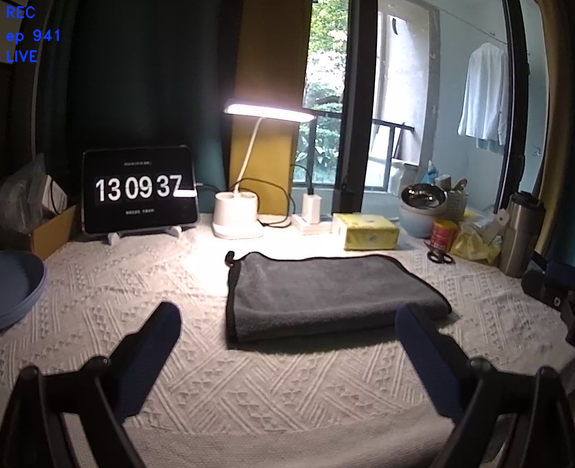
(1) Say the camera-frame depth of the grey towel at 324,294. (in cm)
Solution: The depth is 37.0 cm.
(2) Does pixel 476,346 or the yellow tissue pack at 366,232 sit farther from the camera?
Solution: Probably the yellow tissue pack at 366,232.
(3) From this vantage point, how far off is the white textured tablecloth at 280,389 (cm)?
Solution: Its depth is about 22.6 cm.
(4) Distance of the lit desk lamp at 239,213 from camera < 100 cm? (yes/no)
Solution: Yes.
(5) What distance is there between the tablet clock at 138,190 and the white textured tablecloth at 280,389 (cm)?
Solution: Estimated: 46.5 cm.
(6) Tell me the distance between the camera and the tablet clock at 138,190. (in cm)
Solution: 50.1 cm.
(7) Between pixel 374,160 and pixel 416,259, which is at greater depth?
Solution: Pixel 374,160 sits farther back.
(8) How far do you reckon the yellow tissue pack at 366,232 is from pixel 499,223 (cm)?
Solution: 29.4 cm
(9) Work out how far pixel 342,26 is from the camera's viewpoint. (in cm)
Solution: The camera is 205.3 cm from pixel 342,26.
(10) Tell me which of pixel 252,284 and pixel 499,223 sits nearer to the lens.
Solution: Pixel 252,284 is closer.
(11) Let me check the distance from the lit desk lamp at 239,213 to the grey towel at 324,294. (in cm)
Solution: ~28.3 cm
